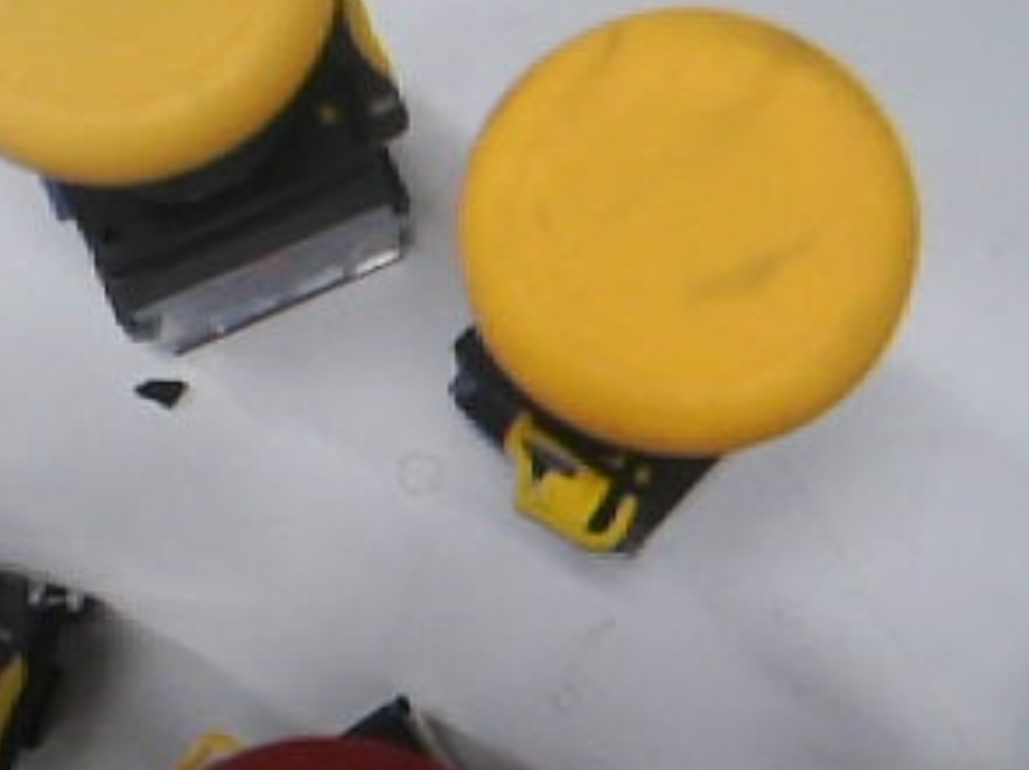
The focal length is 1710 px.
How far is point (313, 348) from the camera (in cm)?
21.5
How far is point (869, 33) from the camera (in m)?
0.219
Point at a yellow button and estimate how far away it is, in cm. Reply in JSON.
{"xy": [691, 211], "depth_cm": 14.0}
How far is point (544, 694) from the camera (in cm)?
20.6
